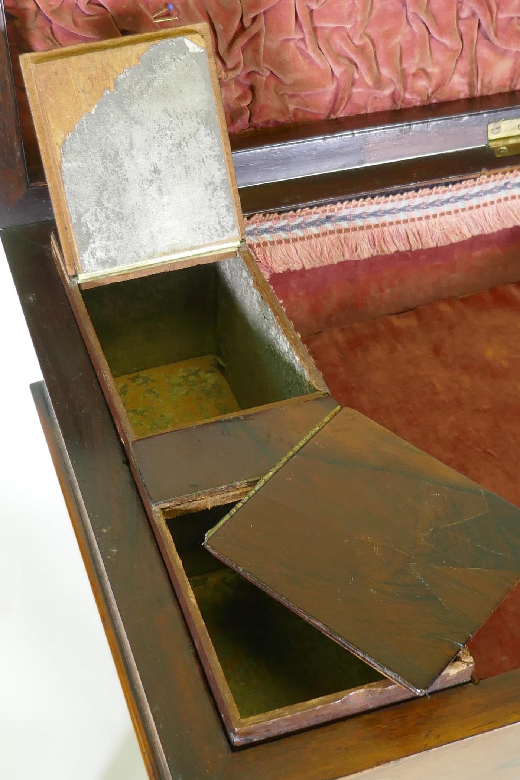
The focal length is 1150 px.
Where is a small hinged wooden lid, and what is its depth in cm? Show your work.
Pixel: (136, 150)
Edges: (110, 41), (159, 263)
Size in the image = √((159 − 110)² + (263 − 41)²) = 227 px
Physical size ≈ 11.5 cm
Distance from the camera = focal length × physical size ÷ size in the image = 1150 × 11.5 ÷ 227 = 58.3 cm
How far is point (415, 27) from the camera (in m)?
0.692
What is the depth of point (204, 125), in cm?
59.1
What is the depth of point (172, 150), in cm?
58.8
